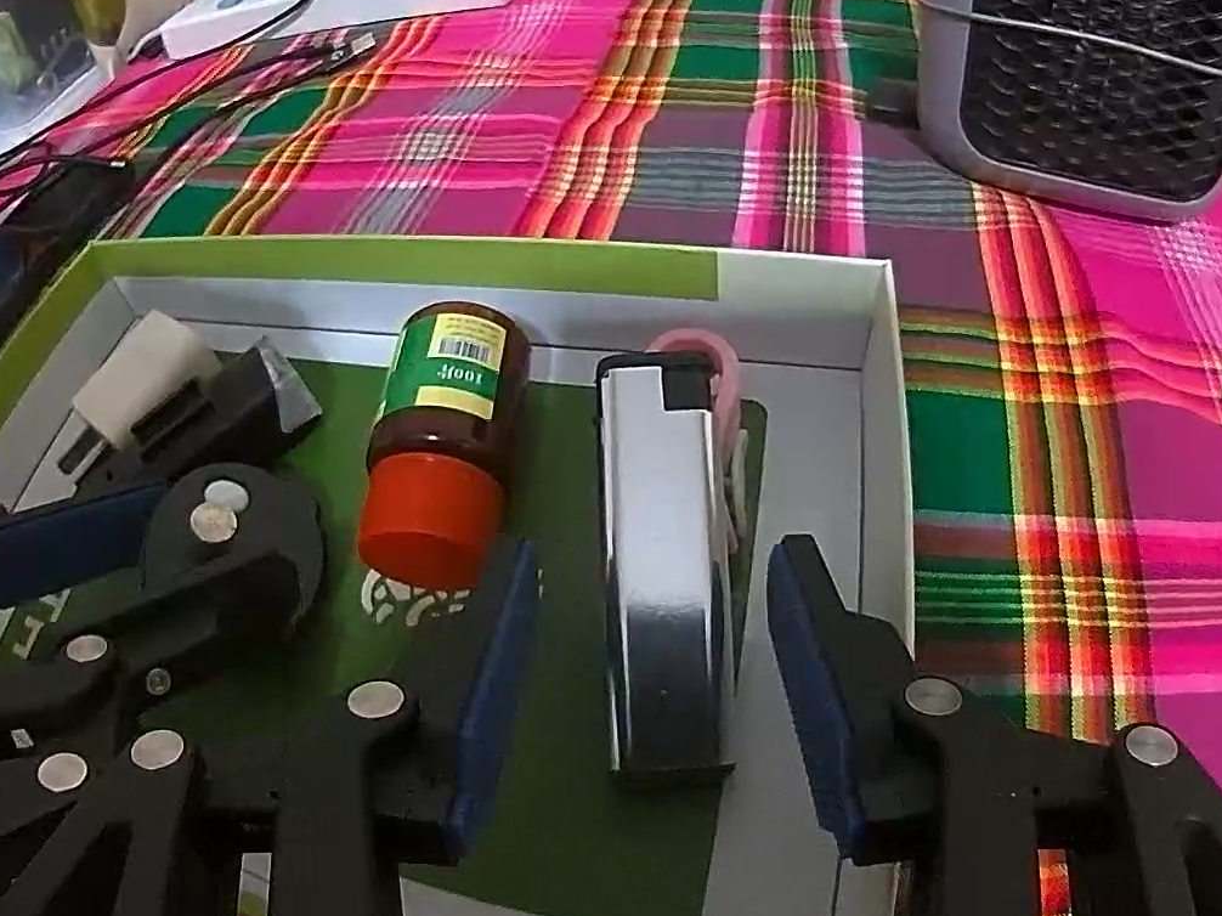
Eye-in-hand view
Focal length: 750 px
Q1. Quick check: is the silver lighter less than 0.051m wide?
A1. yes

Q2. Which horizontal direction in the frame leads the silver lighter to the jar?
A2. left

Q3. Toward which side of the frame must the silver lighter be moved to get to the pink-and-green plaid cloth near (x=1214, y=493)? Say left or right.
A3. right

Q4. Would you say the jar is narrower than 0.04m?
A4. yes

